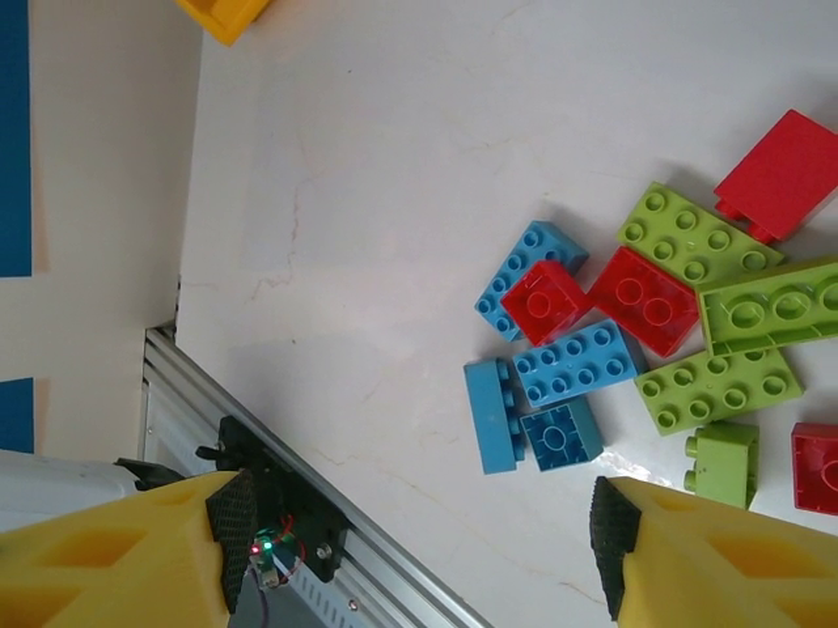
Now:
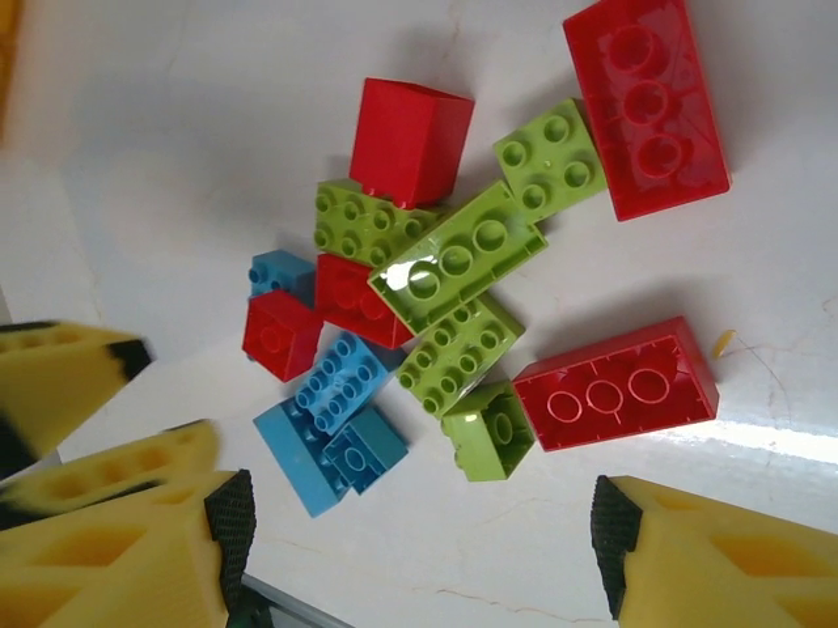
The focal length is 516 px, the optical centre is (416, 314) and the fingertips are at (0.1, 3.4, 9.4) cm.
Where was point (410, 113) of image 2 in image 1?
[830, 160]
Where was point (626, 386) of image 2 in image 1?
out of view
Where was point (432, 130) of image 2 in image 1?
out of view
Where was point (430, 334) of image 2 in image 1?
[701, 358]
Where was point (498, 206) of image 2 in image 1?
out of view
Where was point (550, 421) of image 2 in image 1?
[816, 483]
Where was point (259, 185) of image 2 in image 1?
[558, 156]
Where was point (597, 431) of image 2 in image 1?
out of view
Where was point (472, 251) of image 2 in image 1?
[812, 304]
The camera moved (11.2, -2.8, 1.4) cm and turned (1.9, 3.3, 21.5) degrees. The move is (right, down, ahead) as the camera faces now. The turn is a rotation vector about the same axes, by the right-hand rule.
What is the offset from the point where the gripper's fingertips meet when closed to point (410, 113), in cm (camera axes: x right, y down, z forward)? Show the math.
Same point in image 1: (830, 160)
Lens distortion: small
With the camera's turn undone = (830, 160) rotated by (-1.9, -3.3, -21.5) degrees = (703, 56)
Parallax in x = 703 - 410 = 293 px
Pixels from centre = 703 - 416 = 287 px
Depth = (focal length * move right - pixels from centre * move ahead) / parallax = (516 * 11.2 - 287 * 1.4) / 293 = (5779.2 - 401.8) / 293 = 5377.4 / 293 = 18.4 cm
Right of the camera = (x - centre x) * depth / focal length = (410 - 416) * 18.4 / 516 = -0.2 cm
Down from the camera = (y - centre y) * depth / focal length = (113 - 314) * 18.4 / 516 = -7.2 cm
From the fingertips = (right, down, depth) - fingertips = (-0.2, -7.2, 18.4) - (0.1, 3.4, 9.4) = (-0.3, -10.6, 9.0) cm
Between the fingers? no
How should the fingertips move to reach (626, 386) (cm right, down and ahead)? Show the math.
Same point in image 1: out of view, so can't triangulate
Depth ~ 18.0 cm
Right of the camera = (x - centre x) * depth / focal length = (626 - 416) * 18.0 / 516 = 7.3 cm
Down from the camera = (y - centre y) * depth / focal length = (386 - 314) * 18.0 / 516 = 2.5 cm
From the fingertips = (right, down, depth) - fingertips = (7.3, 2.5, 18.0) - (0.1, 3.4, 9.4) = (7.2, -0.9, 8.6) cm
Between the fingers? no
